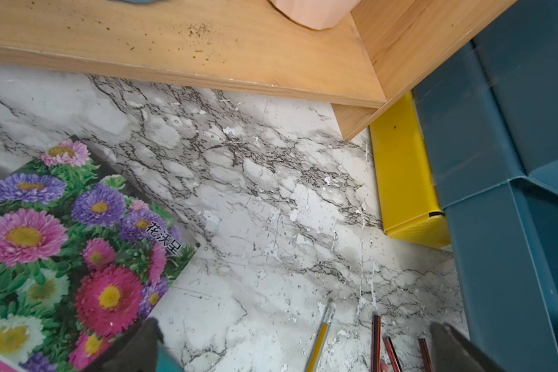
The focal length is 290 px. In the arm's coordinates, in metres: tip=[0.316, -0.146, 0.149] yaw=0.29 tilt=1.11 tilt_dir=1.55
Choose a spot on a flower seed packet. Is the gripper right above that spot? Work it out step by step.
Flower seed packet: pixel (35, 245)
Where the gripper would land: (187, 351)
Gap right in the picture ≈ -0.098 m
Gap up in the picture ≈ 0.045 m
Picture right, in the arm's axes = (cos(yaw), sin(yaw)) = (cos(0.29), sin(0.29)) = (0.958, 0.286)
Picture up, in the arm's axes = (-sin(yaw), cos(yaw)) = (-0.286, 0.958)
Move = gap right · picture right + gap up · picture up = -0.098 · (0.958, 0.286) + 0.045 · (-0.286, 0.958) = (-0.107, 0.015) m
Target = tip + move = (0.316, -0.146) + (-0.107, 0.015) = (0.209, -0.131) m
Length of the move = √((-0.107)² + 0.015²) = 0.108 m
Lined up (within 0.02 m)? 0.108 ≥ 0.02, so no
